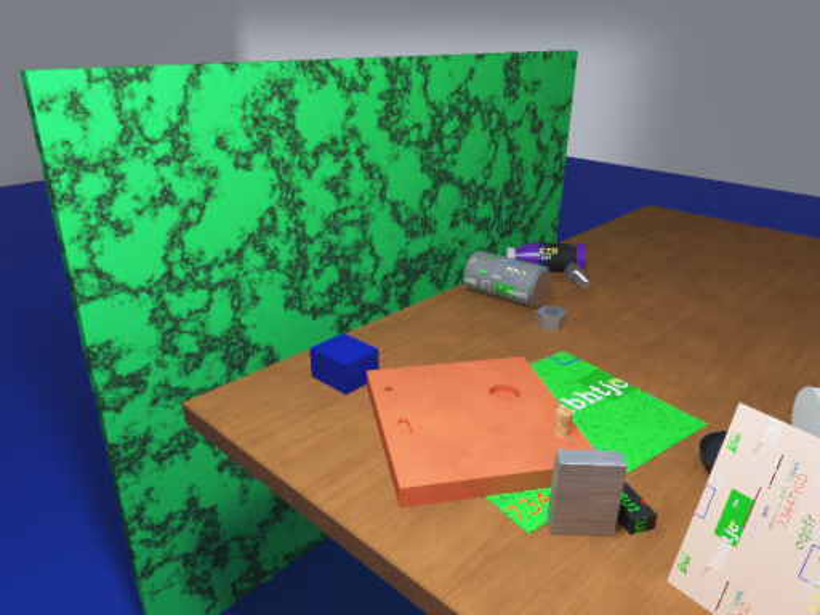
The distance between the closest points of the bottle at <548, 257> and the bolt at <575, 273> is 1.4 cm.
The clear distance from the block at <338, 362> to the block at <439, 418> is 0.6 cm.
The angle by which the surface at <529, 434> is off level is 0°.
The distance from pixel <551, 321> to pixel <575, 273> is 18.8 cm.
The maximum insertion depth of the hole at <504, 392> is 0.9 cm.
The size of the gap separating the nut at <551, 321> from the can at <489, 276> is 1.9 cm.
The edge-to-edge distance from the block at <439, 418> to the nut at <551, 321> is 13.3 cm.
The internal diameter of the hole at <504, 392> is 3.4 cm.
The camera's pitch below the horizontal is 24°.
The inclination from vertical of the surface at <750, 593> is 18°.
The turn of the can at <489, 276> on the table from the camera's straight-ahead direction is 53°.
